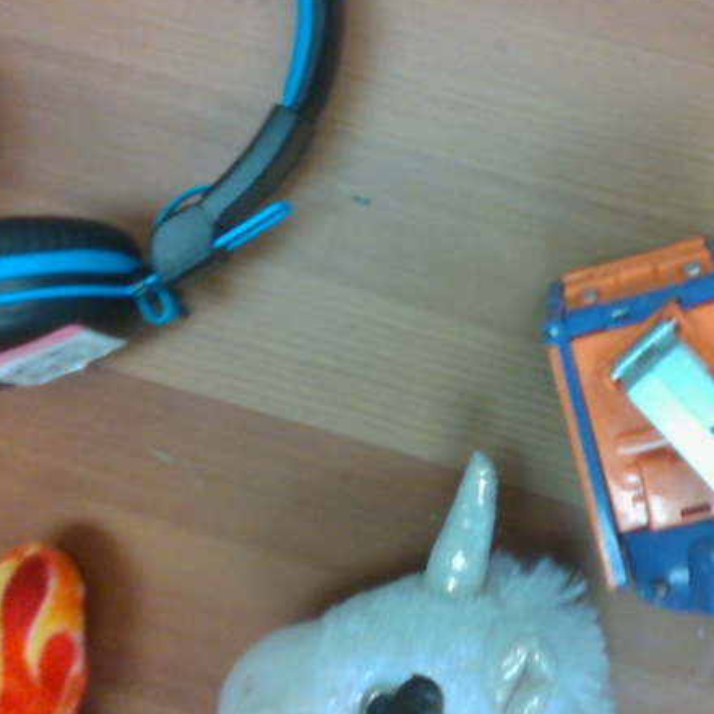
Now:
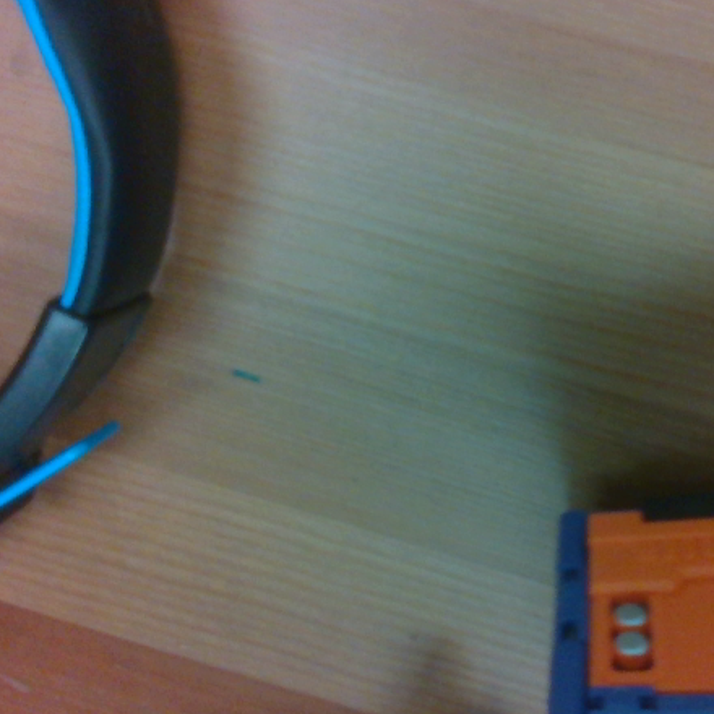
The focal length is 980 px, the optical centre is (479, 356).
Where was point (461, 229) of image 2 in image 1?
[505, 94]
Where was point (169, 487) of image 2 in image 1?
[301, 285]
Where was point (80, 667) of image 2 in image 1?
[218, 438]
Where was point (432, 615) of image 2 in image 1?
[476, 380]
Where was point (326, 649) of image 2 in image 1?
[400, 413]
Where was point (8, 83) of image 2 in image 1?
[234, 6]
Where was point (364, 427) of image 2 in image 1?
[437, 235]
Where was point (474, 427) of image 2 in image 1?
[509, 232]
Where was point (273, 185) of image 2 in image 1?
[390, 68]
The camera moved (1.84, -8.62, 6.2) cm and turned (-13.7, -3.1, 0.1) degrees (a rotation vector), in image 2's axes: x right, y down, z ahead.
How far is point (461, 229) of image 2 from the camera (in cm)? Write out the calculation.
Same point in image 1: (505, 94)
Lens distortion: small
Without the rotation = (505, 94) rotated by (13.7, 3.1, -0.1) degrees = (563, -181)
Disparity in y = -181 - 229 = -410 px
Pixels from centre = -181 - 356 = -537 px
Depth = (focal length * move down - pixels from centre * move ahead) / disparity = (980 * (-8.62) - (-537) * 6.2) / (-410) = (-8447.6 - (-3329.4)) / (-410) = -5118.2 / (-410) = 12.5 cm
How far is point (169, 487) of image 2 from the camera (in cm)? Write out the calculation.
Same point in image 1: (301, 285)
Lens distortion: small
Without the rotation = (301, 285) rotated by (13.7, 3.1, -0.1) degrees = (348, 42)
Disparity in y = 42 - 487 = -445 px
Pixels from centre = 42 - 356 = -314 px
Depth = (focal length * move down - pixels from centre * move ahead) / disparity = (980 * (-8.62) - (-314) * 6.2) / (-445) = (-8447.6 - (-1946.8)) / (-445) = -6500.8 / (-445) = 14.6 cm
